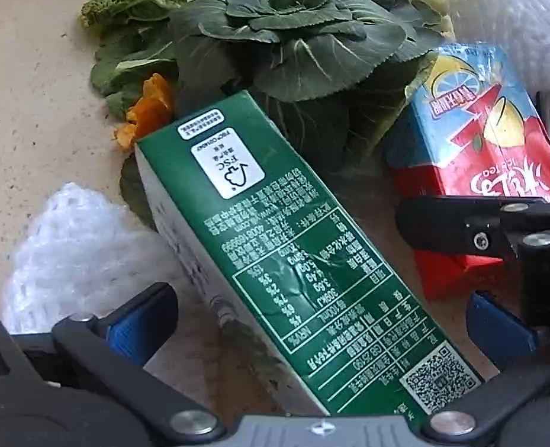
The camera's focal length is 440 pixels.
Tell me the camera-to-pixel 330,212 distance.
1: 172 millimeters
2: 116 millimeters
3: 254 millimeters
2
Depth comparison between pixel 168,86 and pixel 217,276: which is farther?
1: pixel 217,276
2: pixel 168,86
2
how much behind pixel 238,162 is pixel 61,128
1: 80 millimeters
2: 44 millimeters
1
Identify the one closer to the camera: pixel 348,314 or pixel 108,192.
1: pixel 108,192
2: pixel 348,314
2
